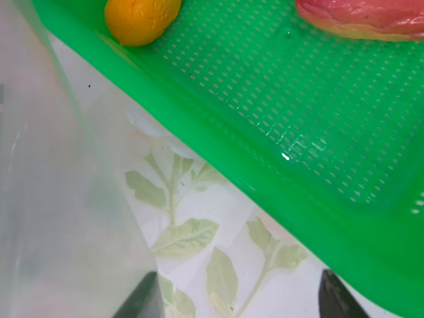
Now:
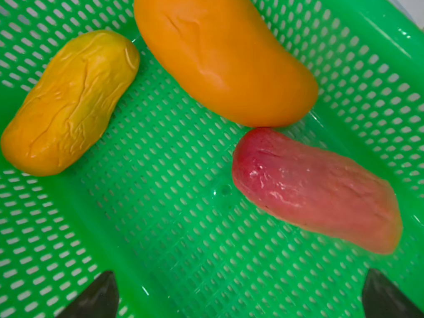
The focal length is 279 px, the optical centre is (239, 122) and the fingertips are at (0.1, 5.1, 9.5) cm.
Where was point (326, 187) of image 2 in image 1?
out of view
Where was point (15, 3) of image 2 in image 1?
out of view
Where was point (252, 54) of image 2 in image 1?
out of view
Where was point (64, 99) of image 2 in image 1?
out of view
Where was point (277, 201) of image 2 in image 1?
[339, 8]
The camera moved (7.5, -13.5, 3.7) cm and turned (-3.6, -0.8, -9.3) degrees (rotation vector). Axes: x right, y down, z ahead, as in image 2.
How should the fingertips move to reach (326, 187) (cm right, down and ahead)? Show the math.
Same point in image 1: out of view, so can't triangulate
Estimated depth ≈ 17.3 cm
Right of the camera ≈ 5.4 cm
Down from the camera ≈ 3.7 cm
From the fingertips = (right, down, depth) - fingertips = (5.4, 3.7, 17.3) - (0.1, 5.1, 9.5) = (5.3, -1.4, 7.8) cm
Between the fingers? no
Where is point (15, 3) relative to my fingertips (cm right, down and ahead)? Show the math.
Same point in image 1: out of view, so can't triangulate
Estimated depth ≈ 18.2 cm
Right of the camera ≈ -14.6 cm
Down from the camera ≈ -7.3 cm
From the fingertips = (right, down, depth) - fingertips = (-14.6, -7.3, 18.2) - (0.1, 5.1, 9.5) = (-14.7, -12.4, 8.7) cm
Between the fingers? no
